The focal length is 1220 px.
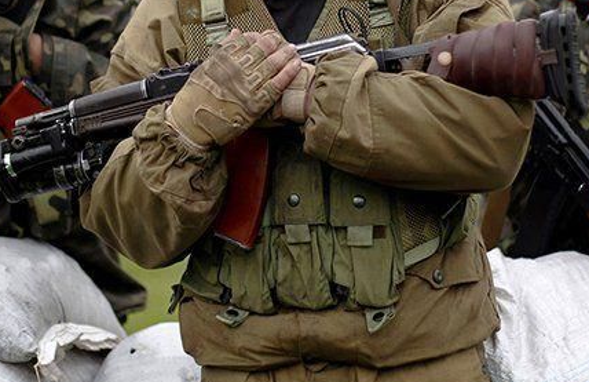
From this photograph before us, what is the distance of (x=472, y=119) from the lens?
2.47 meters

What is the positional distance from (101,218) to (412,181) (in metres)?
0.72

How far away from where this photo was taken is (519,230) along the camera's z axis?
3822mm

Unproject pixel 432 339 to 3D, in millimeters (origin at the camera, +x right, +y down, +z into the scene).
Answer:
(305, 326, 2703)

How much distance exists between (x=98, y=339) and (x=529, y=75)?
1635 mm

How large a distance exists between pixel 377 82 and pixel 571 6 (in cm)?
158

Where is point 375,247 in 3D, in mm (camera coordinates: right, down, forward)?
(174, 121, 2636)

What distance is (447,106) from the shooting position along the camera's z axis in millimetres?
2464

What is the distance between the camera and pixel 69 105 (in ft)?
9.23

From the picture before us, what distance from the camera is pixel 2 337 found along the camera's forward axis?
3.20m

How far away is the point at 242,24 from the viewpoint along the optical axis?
9.16 ft

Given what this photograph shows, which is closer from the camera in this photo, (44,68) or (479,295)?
(479,295)

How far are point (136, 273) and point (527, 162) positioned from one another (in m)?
4.62

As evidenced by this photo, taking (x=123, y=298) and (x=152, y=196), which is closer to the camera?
(x=152, y=196)

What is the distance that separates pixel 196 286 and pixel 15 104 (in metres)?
0.97

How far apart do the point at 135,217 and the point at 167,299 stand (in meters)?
4.45

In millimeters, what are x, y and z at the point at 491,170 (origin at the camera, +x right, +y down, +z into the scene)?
(410, -43, 2518)

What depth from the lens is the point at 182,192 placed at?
98.6 inches

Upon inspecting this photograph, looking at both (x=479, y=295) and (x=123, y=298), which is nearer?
(x=479, y=295)

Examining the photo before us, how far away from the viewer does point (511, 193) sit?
391cm

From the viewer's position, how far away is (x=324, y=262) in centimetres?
264
